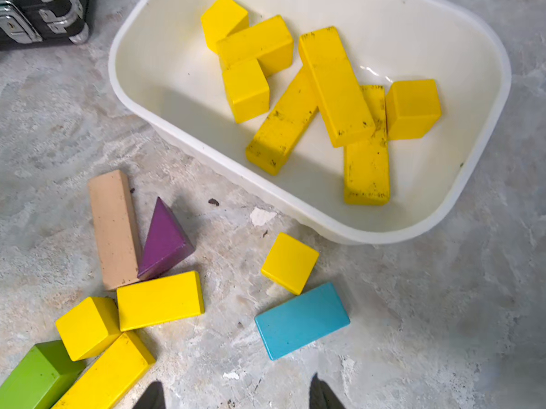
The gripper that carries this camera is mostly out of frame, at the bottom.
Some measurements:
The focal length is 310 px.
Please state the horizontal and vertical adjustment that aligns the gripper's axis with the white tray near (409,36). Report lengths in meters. Right: 0.128 m and up: 0.102 m
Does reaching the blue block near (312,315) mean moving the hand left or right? Right
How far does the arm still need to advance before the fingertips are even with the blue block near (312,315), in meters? Approximately 0.101 m
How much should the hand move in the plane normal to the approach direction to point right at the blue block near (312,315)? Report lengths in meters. Right: 0.055 m and down: 0.059 m
